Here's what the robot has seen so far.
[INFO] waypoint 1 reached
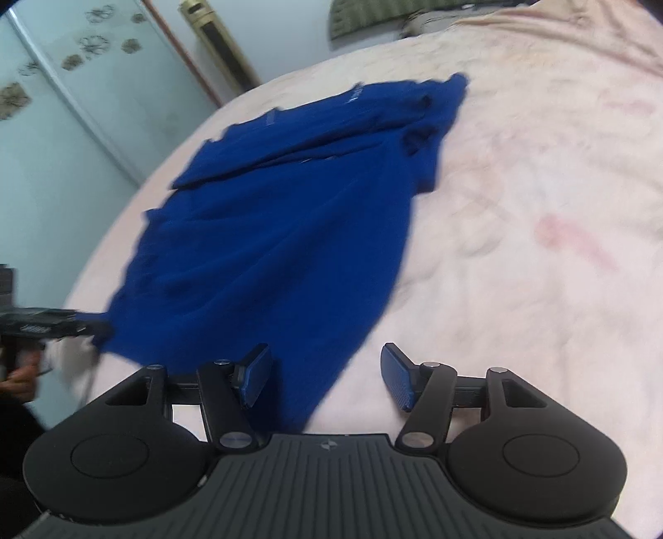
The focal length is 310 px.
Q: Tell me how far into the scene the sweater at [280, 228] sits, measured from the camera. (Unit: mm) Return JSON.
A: {"estimate_mm": 250}
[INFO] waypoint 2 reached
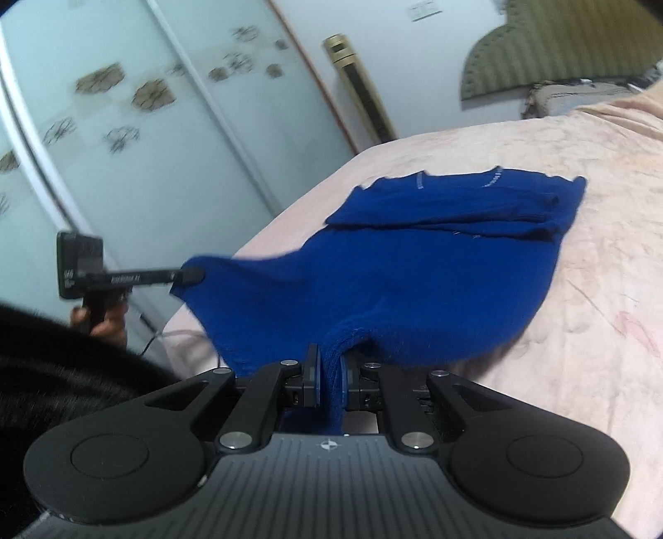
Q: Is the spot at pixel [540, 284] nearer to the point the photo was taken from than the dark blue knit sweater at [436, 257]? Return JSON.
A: {"estimate": true}
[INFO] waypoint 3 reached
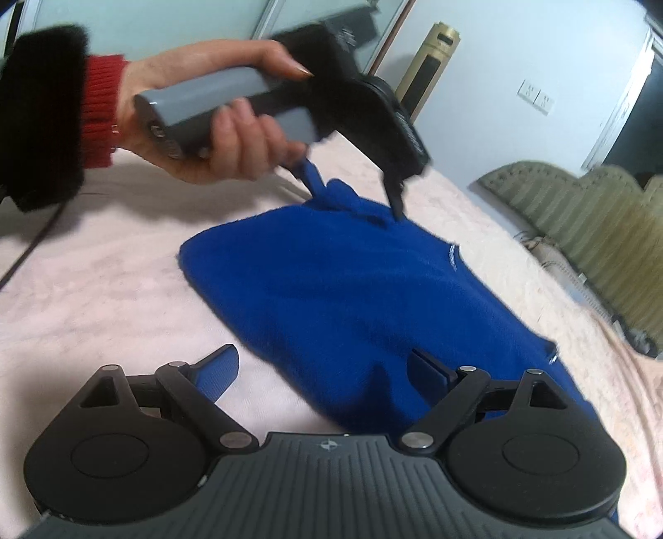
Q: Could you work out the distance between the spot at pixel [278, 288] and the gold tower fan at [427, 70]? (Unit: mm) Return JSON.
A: {"estimate_mm": 1254}
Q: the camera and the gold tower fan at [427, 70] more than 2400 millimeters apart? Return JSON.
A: {"estimate": false}
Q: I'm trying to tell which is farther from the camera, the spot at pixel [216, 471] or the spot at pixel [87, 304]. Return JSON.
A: {"estimate": "spot at pixel [87, 304]"}
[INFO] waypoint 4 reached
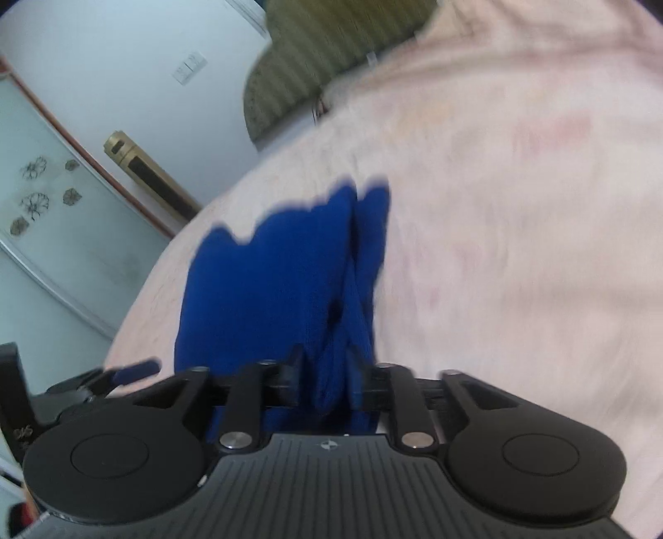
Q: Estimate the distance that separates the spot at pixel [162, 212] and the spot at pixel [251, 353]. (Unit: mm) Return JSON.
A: {"estimate_mm": 1705}
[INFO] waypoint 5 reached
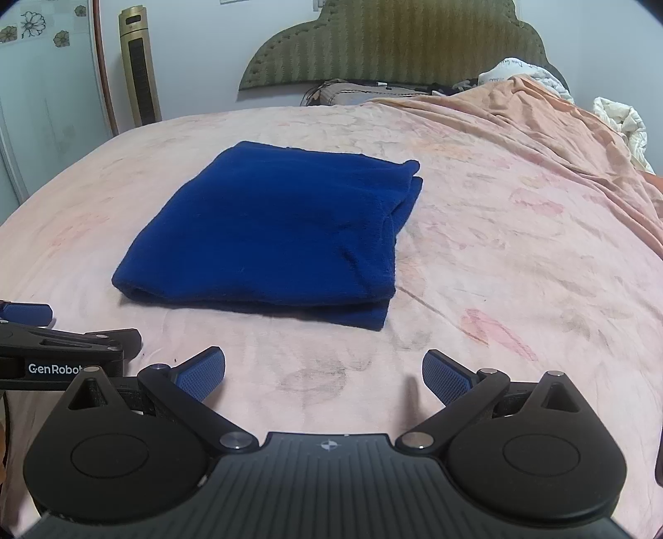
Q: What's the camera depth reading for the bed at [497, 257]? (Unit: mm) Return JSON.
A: {"estimate_mm": 233}
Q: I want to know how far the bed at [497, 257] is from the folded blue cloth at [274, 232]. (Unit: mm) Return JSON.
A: {"estimate_mm": 185}
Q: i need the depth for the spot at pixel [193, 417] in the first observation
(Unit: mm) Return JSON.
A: {"estimate_mm": 169}
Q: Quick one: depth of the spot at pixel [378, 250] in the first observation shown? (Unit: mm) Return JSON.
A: {"estimate_mm": 191}
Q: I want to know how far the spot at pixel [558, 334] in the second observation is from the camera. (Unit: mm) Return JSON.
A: {"estimate_mm": 207}
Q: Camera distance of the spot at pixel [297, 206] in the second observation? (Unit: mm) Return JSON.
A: {"estimate_mm": 840}
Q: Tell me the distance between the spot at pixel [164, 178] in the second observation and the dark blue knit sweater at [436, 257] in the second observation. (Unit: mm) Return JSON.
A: {"estimate_mm": 1002}
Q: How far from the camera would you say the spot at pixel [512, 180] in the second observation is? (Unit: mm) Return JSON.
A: {"estimate_mm": 427}
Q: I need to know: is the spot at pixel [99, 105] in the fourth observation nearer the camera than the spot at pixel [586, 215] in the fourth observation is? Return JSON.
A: {"estimate": false}
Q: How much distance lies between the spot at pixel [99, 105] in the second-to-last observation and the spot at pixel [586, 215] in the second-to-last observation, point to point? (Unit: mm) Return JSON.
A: {"estimate_mm": 1882}
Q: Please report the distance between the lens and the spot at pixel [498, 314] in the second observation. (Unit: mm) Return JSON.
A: {"estimate_mm": 244}
